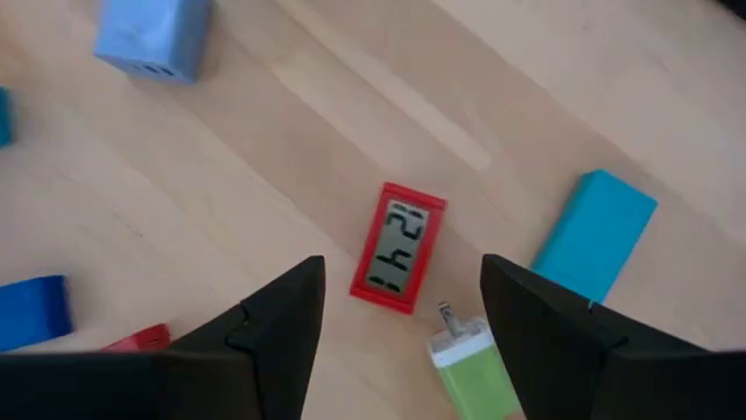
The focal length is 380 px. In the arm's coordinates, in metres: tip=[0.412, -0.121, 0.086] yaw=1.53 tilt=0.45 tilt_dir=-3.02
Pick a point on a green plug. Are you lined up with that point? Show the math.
Green plug: at (472, 362)
Spot straight below the gripper: (405, 259)
Error right in the picture ≈ 0.030 m
Error up in the picture ≈ -0.046 m
Picture right, in the arm's axes = (cos(yaw), sin(yaw)) = (cos(1.53), sin(1.53)) = (0.041, 0.999)
Picture up, in the arm's axes = (-sin(yaw), cos(yaw)) = (-0.999, 0.041)
Move = error right × picture right + error up × picture up = 0.030 × (0.041, 0.999) + (-0.046) × (-0.999, 0.041) = (0.047, 0.028) m
New position = tip + move = (0.412, -0.121) + (0.047, 0.028) = (0.459, -0.093) m
Length of the move = √(0.047² + 0.028²) = 0.055 m
Lined up (within 0.02 m)? 0.055 ≥ 0.02, so no
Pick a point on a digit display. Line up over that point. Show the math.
Digit display: at (399, 247)
Spot straight below the gripper: (405, 259)
Error right in the picture ≈ -0.003 m
Error up in the picture ≈ 0.006 m
Picture right, in the arm's axes = (cos(yaw), sin(yaw)) = (cos(1.53), sin(1.53)) = (0.041, 0.999)
Picture up, in the arm's axes = (-sin(yaw), cos(yaw)) = (-0.999, 0.041)
Move = error right × picture right + error up × picture up = -0.003 × (0.041, 0.999) + 0.006 × (-0.999, 0.041) = (-0.006, -0.003) m
New position = tip + move = (0.412, -0.121) + (-0.006, -0.003) = (0.406, -0.124) m
Length of the move = √((-0.006)² + (-0.003)²) = 0.007 m
Lined up already (within 0.02 m)? 0.007 < 0.02, so yes
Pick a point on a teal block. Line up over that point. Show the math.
Teal block: at (595, 233)
Spot straight below the gripper: (405, 259)
Error right in the picture ≈ 0.095 m
Error up in the picture ≈ 0.013 m
Picture right, in the arm's axes = (cos(yaw), sin(yaw)) = (cos(1.53), sin(1.53)) = (0.041, 0.999)
Picture up, in the arm's axes = (-sin(yaw), cos(yaw)) = (-0.999, 0.041)
Move = error right × picture right + error up × picture up = 0.095 × (0.041, 0.999) + 0.013 × (-0.999, 0.041) = (-0.009, 0.095) m
New position = tip + move = (0.412, -0.121) + (-0.009, 0.095) = (0.403, -0.026) m
Length of the move = √((-0.009)² + 0.095²) = 0.095 m
Lined up already (within 0.02 m)? 0.095 ≥ 0.02, so no
